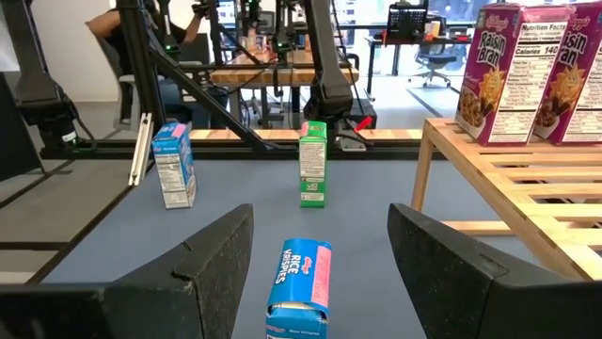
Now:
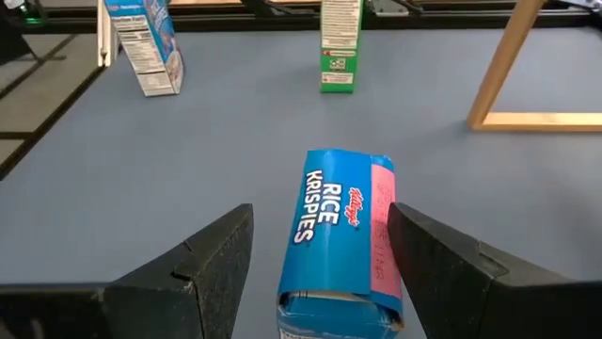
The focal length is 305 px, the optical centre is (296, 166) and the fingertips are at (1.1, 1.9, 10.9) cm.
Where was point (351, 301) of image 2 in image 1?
[303, 309]
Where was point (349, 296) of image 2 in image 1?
[302, 305]
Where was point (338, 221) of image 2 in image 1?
[297, 272]
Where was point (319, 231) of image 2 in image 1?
[288, 277]
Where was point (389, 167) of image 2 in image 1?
[329, 248]
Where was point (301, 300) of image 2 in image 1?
[278, 309]
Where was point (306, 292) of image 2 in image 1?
[280, 304]
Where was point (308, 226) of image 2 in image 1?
[283, 275]
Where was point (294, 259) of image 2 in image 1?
[276, 290]
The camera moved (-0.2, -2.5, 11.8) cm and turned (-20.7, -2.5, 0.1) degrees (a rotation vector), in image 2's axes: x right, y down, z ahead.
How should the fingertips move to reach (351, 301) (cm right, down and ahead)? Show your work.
Same point in image 1: (303, 309)
Lens distortion: small
Without the rotation = (303, 309) rotated by (20.7, 2.5, -0.1) degrees = (315, 190)
Parallax in y = 190 − 301 = -111 px
Pixels from centre = 190 − 166 = 24 px
Depth = (focal length × move down − pixels from centre × move ahead) / parallax = (305 × (-2.5) − 24 × 11.8) / (-111) = (-762.5 − 283.2) / (-111) = -1045.7 / (-111) = 9.4 cm
Right of the camera = (x − centre x) × depth / focal length = (351 − 296) × 9.4 / 305 = 1.7 cm
Down from the camera = (y − centre y) × depth / focal length = (301 − 166) × 9.4 / 305 = 4.2 cm
Offset = (right, down, depth) − fingertips = (1.7, 4.2, 9.4) − (1.1, 1.9, 10.9) = (0.6, 2.3, -1.5) cm
Between the fingers? maybe
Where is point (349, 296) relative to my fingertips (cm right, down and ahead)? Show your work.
Same point in image 1: (302, 305)
Lens distortion: small
Without the rotation = (302, 305) rotated by (20.7, 2.5, -0.1) degrees = (314, 186)
Parallax in y = 186 − 296 = -110 px
Pixels from centre = 186 − 166 = 20 px
Depth = (focal length × move down − pixels from centre × move ahead) / parallax = (305 × (-2.5) − 20 × 11.8) / (-110) = (-762.5 − 236) / (-110) = -998.5 / (-110) = 9.1 cm
Right of the camera = (x − centre x) × depth / focal length = (349 − 296) × 9.1 / 305 = 1.6 cm
Down from the camera = (y − centre y) × depth / focal length = (296 − 166) × 9.1 / 305 = 3.9 cm
Offset = (right, down, depth) − fingertips = (1.6, 3.9, 9.1) − (1.1, 1.9, 10.9) = (0.5, 2.0, -1.8) cm
Between the fingers? maybe
